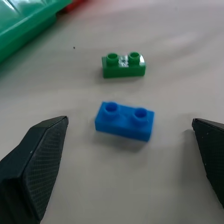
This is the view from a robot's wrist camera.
Query: Judging by depth only, is the blue block at [125, 121] nearer to the viewer than the green block at [123, 65]? Yes or no?
Result: yes
Query: Between the spot at pixel [50, 144] and the spot at pixel [80, 162], which is nearer the lens?
Result: the spot at pixel [50, 144]
Query: Say whether the spot at pixel [57, 129] sits closer to the lens than the spot at pixel [54, 33] does. Yes or no?
Result: yes
Query: How far would I have to move to get from the spot at pixel [162, 216] to the green block at [123, 65] in a straight line? (in centimeters) Round it. Spell it out.
Result: ten centimetres
Query: I want to know how far the spot at pixel [162, 216] is from the camera. (in centimeters) Round it. Spell it out.
Result: eight centimetres
Query: Where along the depth axis is the spot at pixel [74, 171], counting from the camera? (in centimeters) Round it. Spell it out.
Result: nine centimetres
Query: is the spot at pixel [179, 170] closer than 20 centimetres to the camera
Yes or no?
Result: yes
